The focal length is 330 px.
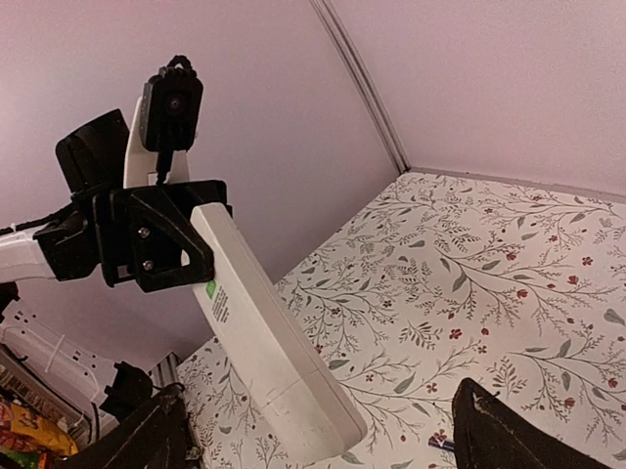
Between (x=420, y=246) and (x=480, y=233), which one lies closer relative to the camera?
(x=480, y=233)

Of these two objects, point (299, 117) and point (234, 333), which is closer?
point (234, 333)

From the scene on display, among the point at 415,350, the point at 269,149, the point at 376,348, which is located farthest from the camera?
the point at 269,149

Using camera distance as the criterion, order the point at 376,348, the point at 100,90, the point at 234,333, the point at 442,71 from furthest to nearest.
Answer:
the point at 442,71, the point at 100,90, the point at 376,348, the point at 234,333

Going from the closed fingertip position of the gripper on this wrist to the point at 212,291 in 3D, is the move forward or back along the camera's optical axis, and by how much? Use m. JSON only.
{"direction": "forward", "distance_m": 0.069}

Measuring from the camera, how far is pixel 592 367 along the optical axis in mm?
247

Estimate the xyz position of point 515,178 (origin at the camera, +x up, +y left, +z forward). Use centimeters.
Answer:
(10.9, -40.2, 57.9)

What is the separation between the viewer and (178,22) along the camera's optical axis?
52.5cm

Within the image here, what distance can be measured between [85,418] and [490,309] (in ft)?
2.783

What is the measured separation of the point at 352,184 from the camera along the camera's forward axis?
0.803 m

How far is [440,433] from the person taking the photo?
0.966ft

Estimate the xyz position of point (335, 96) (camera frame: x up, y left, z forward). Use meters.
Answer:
(0.317, -0.047, 0.732)

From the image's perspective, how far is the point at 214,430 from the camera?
0.439 meters

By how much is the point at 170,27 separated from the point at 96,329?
0.623 metres

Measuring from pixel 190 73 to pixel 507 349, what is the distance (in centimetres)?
41.0

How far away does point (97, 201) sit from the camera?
181 millimetres

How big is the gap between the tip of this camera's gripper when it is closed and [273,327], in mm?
45

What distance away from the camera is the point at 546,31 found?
34.4 cm

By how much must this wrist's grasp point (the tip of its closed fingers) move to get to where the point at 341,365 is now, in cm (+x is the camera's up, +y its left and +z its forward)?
(-13.3, -3.7, 34.6)

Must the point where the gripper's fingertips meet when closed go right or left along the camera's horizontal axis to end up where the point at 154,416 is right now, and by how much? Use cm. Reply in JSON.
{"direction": "left", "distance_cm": 4.5}

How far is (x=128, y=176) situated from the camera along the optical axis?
19.8 centimetres

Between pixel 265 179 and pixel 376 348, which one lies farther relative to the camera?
pixel 265 179

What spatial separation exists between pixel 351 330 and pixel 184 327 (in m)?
0.387

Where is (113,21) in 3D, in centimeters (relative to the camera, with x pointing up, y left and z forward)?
(39.8, 37.7, 46.1)

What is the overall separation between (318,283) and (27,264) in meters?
0.478

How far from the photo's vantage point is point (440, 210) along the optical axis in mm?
607

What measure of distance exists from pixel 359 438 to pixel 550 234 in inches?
18.08
